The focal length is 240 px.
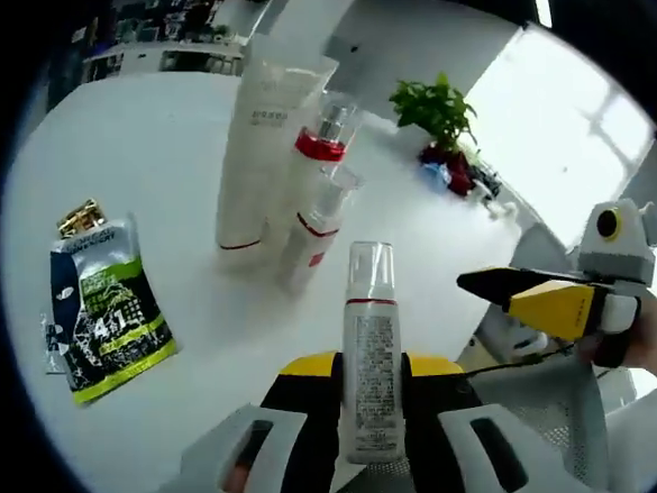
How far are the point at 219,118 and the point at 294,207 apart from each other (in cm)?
40.6

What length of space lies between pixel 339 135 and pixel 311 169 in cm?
3.4

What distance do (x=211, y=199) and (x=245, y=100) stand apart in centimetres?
18.1

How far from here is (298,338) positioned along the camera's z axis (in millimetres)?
195

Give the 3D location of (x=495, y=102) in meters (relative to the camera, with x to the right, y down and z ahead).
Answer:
(1.470, -1.363, 1.485)

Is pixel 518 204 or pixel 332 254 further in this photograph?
pixel 518 204

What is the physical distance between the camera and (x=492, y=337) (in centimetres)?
102.9

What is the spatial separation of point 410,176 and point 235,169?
631 mm

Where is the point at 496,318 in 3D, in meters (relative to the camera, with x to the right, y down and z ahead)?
(0.892, 0.390, 1.002)

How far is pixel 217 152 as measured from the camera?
0.334 metres

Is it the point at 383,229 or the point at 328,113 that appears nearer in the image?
the point at 328,113

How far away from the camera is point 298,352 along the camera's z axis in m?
0.186

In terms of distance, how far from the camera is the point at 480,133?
1689 millimetres

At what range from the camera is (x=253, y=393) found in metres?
0.146

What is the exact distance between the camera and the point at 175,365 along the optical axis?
0.133 metres

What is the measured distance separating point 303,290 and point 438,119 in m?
0.778

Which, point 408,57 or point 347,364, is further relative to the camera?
point 408,57

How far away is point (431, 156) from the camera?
86.2 cm

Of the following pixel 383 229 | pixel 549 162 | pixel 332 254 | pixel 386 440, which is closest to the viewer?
pixel 386 440

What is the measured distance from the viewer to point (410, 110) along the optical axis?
2.438 ft

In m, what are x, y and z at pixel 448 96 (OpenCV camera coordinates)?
(0.452, -0.612, 0.722)

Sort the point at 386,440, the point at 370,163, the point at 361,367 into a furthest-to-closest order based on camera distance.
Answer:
the point at 370,163
the point at 361,367
the point at 386,440

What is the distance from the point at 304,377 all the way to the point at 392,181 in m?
0.552
